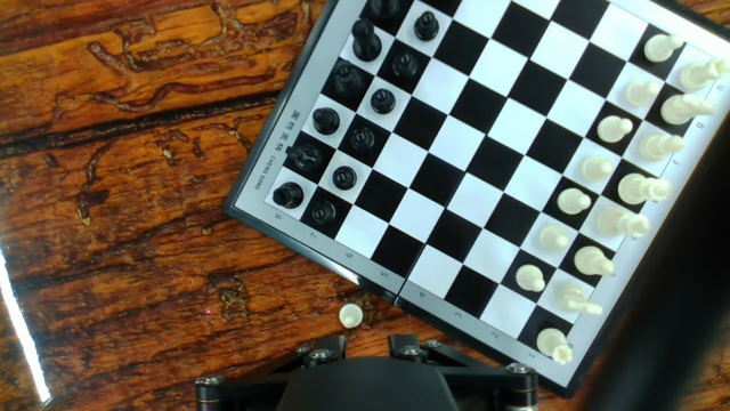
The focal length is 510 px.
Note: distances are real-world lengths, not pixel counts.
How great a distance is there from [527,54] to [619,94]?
5.3 cm

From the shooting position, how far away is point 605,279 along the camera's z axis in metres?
0.280

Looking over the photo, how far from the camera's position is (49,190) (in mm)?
313

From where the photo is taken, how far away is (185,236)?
1.013 feet

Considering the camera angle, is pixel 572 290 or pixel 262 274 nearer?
pixel 572 290

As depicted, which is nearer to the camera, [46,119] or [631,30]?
[631,30]

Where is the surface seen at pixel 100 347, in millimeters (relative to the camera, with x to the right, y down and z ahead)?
(-164, 82, 316)

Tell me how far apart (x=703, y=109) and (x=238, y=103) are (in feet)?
0.819

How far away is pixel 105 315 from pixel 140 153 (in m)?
0.101

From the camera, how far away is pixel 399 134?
282 mm

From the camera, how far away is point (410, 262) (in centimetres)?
28.6

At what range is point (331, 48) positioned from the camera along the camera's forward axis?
28.2 centimetres

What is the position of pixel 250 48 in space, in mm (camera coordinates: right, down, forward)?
(-69, -95, 299)

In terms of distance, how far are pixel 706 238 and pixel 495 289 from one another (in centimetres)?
11.7

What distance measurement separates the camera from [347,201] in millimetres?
286

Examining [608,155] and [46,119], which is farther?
[46,119]

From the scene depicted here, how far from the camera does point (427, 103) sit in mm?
280

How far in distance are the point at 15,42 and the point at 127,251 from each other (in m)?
0.141

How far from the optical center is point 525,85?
0.906ft

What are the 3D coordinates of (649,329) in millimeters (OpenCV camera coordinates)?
(155, 65, 286)

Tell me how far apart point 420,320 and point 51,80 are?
0.852ft
